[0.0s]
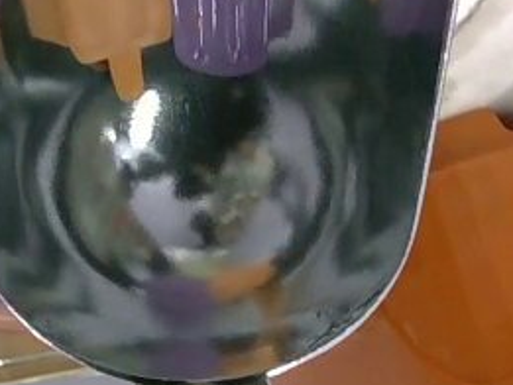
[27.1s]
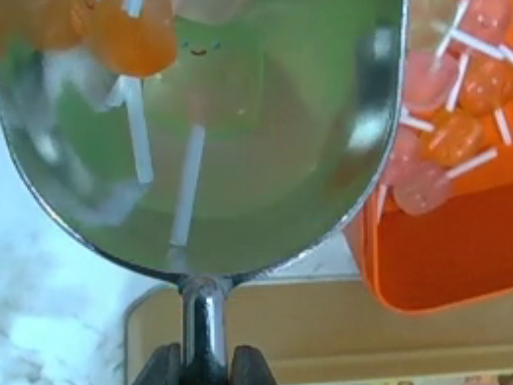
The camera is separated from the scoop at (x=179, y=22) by 10.7 centimeters.
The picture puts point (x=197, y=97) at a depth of 11.1 centimeters.
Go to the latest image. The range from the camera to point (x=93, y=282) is 30.2 centimeters.
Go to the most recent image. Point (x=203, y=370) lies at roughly 12.1 centimeters from the camera.
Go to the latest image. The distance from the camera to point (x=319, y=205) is 12.0 centimeters.
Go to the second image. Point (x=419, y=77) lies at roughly 26.5 centimeters from the camera.
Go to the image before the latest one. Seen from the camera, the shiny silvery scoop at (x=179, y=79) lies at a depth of 9.8 centimeters.
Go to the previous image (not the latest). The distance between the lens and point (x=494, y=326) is 33.3 centimeters.
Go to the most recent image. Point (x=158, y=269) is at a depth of 12.1 centimeters.
